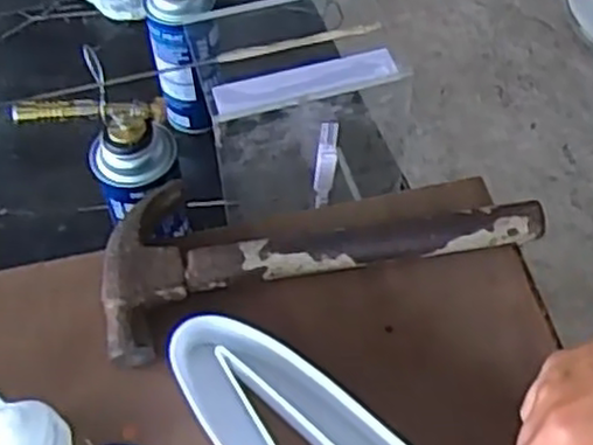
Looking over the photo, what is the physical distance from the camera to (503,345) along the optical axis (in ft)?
1.747

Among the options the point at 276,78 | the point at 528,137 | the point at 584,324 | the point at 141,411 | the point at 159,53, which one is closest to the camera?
the point at 141,411

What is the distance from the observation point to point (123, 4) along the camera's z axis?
95.5 centimetres

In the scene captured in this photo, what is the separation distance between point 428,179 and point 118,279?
42.45 inches

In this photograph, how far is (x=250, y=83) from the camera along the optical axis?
2.062ft

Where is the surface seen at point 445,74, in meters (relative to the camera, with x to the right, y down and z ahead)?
(0.316, -0.314, 1.732)

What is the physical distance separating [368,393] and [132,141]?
10.73 inches

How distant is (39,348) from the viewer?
54.2cm

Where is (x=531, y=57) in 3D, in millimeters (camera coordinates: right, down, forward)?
(498, -348, 1715)

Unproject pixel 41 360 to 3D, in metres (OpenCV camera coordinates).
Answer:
(-0.158, 0.085, 0.536)

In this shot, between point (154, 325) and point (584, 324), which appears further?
point (584, 324)

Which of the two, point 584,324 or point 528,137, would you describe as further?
point 528,137

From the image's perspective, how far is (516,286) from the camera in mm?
560

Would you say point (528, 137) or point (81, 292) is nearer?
point (81, 292)

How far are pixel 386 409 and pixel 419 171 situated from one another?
1067mm

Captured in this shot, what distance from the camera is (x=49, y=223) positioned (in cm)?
81.6

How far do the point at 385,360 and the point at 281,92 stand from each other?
0.703 feet

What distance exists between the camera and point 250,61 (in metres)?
0.635

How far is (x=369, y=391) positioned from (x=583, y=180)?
1.125 metres

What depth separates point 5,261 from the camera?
800 millimetres

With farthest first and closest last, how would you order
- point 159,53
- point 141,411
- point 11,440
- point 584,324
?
point 584,324, point 159,53, point 141,411, point 11,440

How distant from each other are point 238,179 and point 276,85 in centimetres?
8.9

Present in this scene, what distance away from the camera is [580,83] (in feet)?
5.466
